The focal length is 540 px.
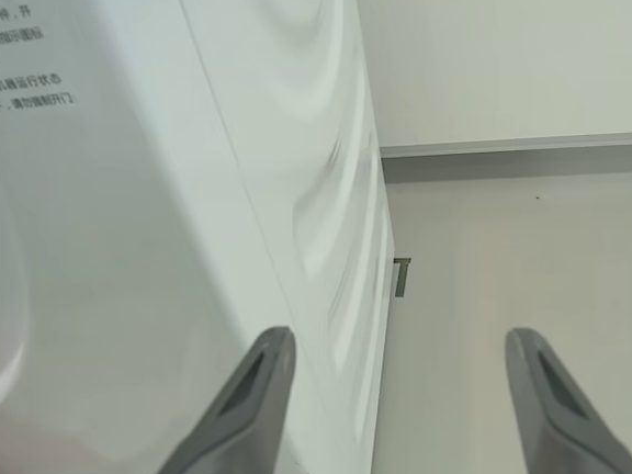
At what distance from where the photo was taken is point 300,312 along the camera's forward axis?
344 millimetres

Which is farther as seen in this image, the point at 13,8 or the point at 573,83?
the point at 573,83

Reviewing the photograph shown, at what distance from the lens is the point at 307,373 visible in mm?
347

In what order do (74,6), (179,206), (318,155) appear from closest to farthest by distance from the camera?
1. (74,6)
2. (179,206)
3. (318,155)

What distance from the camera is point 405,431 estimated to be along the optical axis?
1.866ft

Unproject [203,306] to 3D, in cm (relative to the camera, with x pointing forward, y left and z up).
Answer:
(25.3, 5.2, -3.2)

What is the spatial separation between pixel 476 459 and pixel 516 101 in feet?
1.808

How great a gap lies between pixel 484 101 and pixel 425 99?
0.295ft

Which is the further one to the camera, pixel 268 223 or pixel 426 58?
pixel 426 58

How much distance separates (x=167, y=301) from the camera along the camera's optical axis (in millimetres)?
254

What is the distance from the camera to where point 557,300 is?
0.690 metres

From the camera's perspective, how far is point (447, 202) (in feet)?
3.092

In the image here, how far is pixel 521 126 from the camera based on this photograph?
852 millimetres

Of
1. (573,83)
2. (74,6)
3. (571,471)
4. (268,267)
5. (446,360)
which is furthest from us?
(573,83)

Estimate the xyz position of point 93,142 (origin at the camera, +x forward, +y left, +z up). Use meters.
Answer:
(0.211, 0.079, 0.033)

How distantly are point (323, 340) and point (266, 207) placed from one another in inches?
4.90

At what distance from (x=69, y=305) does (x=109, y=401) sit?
75mm

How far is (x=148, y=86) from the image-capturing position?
207mm

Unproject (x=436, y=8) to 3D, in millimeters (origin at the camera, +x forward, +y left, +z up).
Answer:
(795, -167, 313)

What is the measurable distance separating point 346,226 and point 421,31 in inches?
17.38

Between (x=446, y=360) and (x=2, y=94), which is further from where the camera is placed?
(x=446, y=360)

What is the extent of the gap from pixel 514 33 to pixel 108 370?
722mm

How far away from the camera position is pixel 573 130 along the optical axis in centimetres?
83.9
